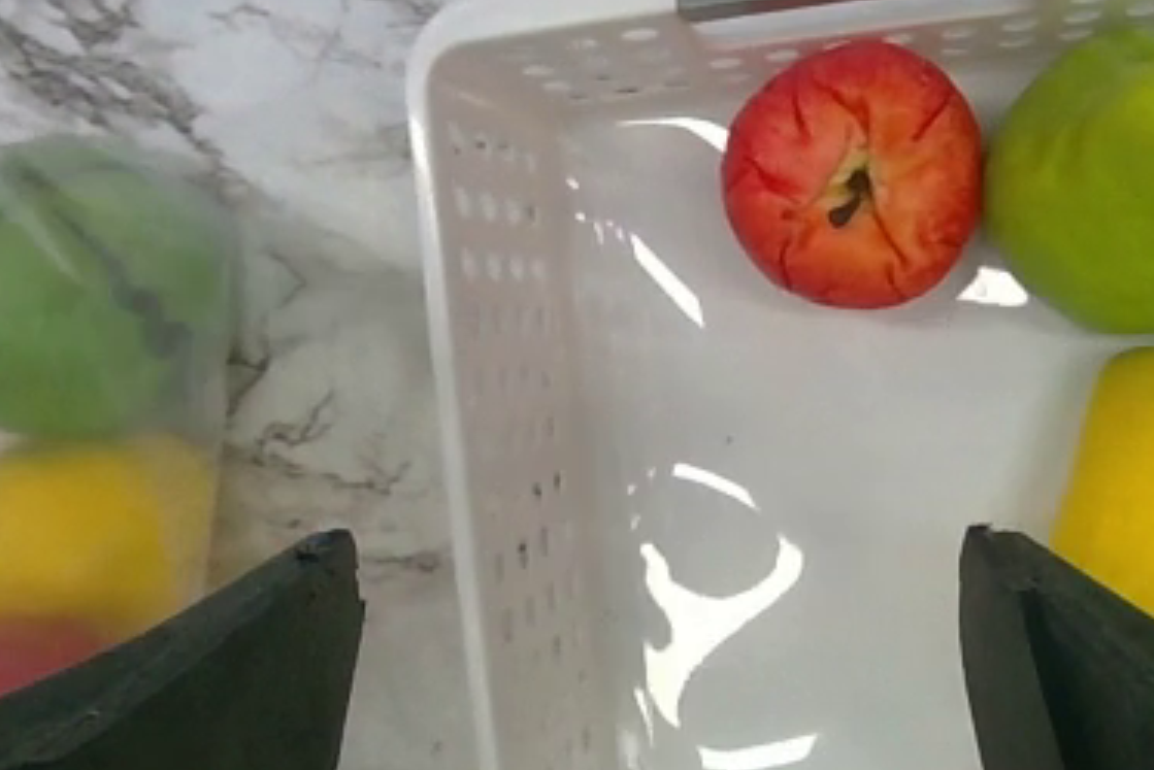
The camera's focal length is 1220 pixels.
To slide the red apple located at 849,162 away from the centre of the photo, which side of it should I push, left or right? left
Suppose the green fruit located at 1140,162 stays put and the red apple gets nudged toward it. Seen from the camera, does the red apple slide left or right? right
If arms enter from the left and right edges of the photo and the nearer arm always does the grasp, should the left arm take the green fruit located at 1140,162? no
